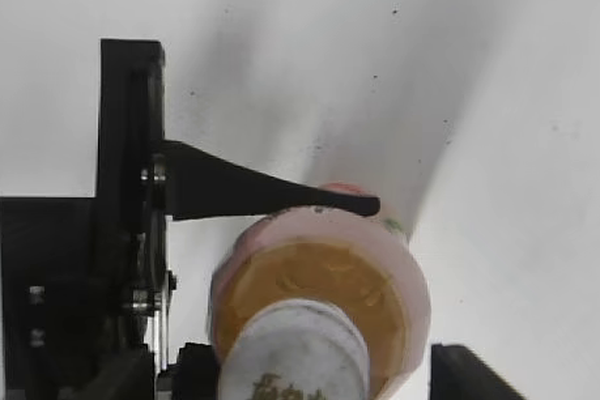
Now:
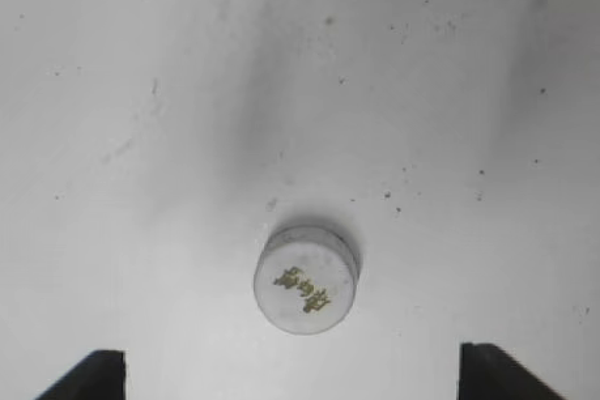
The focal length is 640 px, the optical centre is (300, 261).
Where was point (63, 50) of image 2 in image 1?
[491, 215]
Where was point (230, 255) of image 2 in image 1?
[553, 333]
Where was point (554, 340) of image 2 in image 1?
out of view
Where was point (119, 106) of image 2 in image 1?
[513, 247]
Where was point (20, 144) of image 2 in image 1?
[451, 259]
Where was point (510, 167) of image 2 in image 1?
out of view
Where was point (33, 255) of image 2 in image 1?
[437, 319]
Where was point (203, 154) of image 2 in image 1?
[552, 277]
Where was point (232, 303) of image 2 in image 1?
[546, 361]
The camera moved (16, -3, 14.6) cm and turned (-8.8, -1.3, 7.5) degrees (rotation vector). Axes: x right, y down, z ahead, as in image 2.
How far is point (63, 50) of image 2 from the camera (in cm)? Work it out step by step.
Same point in image 1: (491, 215)
Lens distortion: small
With the camera's turn undone = (491, 215) rotated by (8.8, 1.3, -7.5) degrees = (498, 87)
Shift in x = 498 - 63 = 435 px
Pixels from centre = 498 - 300 = 198 px
Depth = (focal length × move right - pixels from centre × move ahead) / shift = (640 × 16 - 198 × 14.6) / 435 = (10240 - 2890.8) / 435 = 7349.2 / 435 = 16.9 cm
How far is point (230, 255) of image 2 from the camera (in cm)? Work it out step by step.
Same point in image 1: (553, 333)
Lens distortion: small
With the camera's turn undone = (553, 333) rotated by (8.8, 1.3, -7.5) degrees = (570, 200)
Shift in x = 570 - 230 = 340 px
Pixels from centre = 570 - 300 = 270 px
Depth = (focal length × move right - pixels from centre × move ahead) / shift = (640 × 16 - 270 × 14.6) / 340 = (10240 - 3942) / 340 = 6298 / 340 = 18.5 cm
